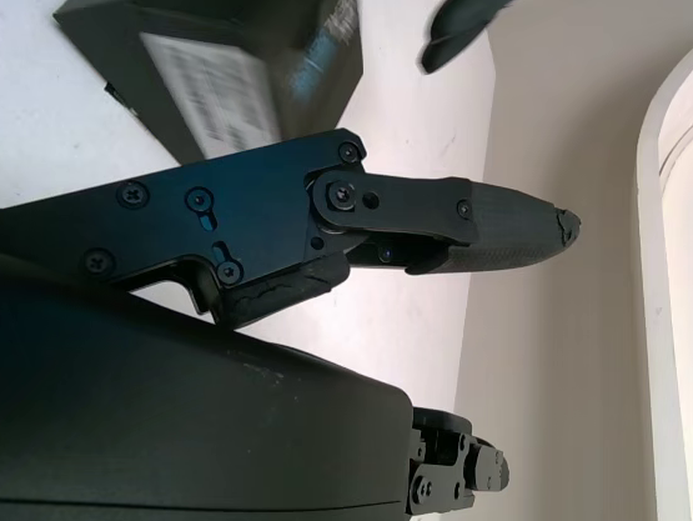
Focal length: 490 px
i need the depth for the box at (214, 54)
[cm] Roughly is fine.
16 centimeters.
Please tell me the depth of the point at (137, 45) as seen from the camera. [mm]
169 millimeters.
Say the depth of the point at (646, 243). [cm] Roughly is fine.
57 centimeters.
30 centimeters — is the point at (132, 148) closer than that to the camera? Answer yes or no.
Yes.
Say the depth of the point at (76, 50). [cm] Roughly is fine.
18 centimeters.
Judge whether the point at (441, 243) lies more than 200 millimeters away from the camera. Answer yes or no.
No.
